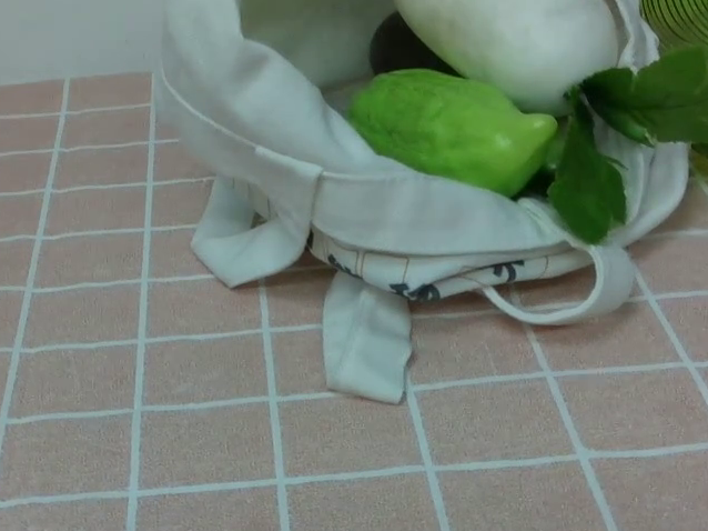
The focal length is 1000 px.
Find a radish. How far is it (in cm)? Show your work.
Position in the image: (525, 43)
Edge pixels: (438, 55), (618, 55)
Size in pixels = 618 - 438 = 180 px
Actual size ~ 6.5 cm
Depth = focal length * actual size / size in pixels = 1000 * 6.5 / 180 = 36.1 cm
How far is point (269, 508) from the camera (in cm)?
30.6
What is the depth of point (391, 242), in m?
0.326
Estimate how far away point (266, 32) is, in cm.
41.5
